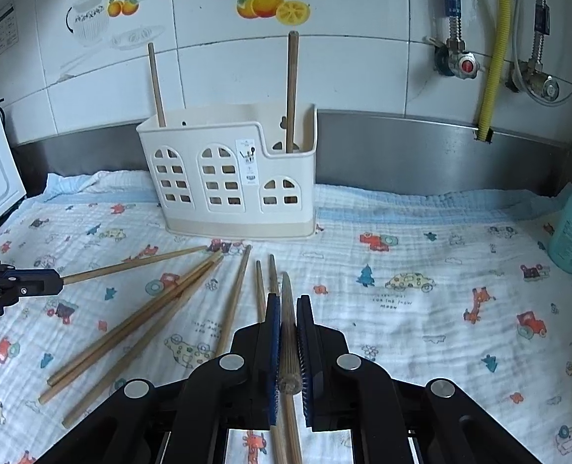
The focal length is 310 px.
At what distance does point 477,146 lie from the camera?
0.367 meters

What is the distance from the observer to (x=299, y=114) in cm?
32.2

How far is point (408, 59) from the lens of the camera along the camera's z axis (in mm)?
342

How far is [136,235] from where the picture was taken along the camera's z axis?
0.375 metres

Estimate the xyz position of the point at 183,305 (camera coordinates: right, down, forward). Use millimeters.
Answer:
(-99, 71, 279)

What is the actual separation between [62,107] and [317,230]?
0.553 m

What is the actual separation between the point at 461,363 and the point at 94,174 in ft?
2.089

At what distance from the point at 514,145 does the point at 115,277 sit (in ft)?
1.870

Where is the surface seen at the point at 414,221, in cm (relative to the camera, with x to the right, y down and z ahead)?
(16.6, -1.3, 37.0)

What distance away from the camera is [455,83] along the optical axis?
0.345 metres

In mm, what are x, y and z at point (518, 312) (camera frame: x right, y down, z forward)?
(235, 82, 236)

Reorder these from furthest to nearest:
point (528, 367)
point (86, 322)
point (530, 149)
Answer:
point (530, 149), point (86, 322), point (528, 367)

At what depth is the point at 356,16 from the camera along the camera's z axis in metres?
0.320

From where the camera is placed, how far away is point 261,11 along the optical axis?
33.3 centimetres

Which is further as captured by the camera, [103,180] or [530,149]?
[103,180]

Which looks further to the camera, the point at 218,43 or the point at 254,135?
the point at 218,43

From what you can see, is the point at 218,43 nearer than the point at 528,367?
No

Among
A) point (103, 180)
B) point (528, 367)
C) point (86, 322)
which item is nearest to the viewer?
point (528, 367)

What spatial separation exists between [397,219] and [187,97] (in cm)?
35.6

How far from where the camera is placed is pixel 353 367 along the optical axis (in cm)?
7.2

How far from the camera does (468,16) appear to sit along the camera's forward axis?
0.917 ft

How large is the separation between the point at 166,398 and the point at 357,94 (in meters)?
0.418

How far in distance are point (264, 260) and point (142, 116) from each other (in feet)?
1.110
